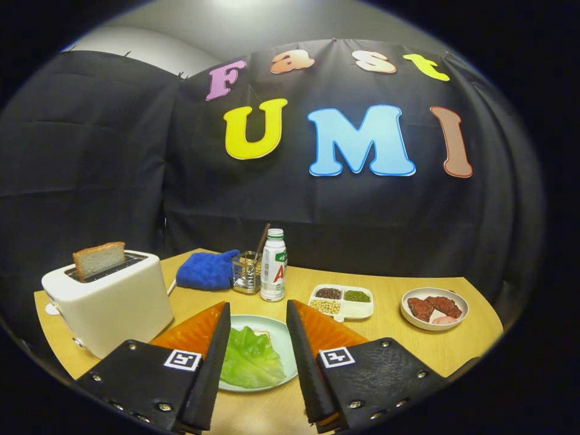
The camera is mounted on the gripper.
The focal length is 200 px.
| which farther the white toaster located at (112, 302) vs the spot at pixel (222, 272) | the spot at pixel (222, 272) |
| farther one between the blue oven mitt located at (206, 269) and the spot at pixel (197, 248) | the spot at pixel (197, 248) |
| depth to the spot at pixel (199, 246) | 92 centimetres |
